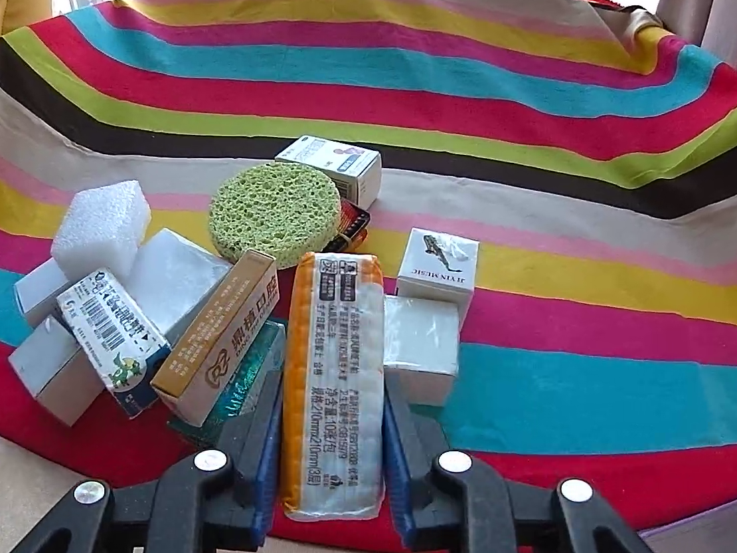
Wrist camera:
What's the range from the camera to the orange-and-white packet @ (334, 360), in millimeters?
101 millimeters.

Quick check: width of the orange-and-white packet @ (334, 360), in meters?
0.025 meters.

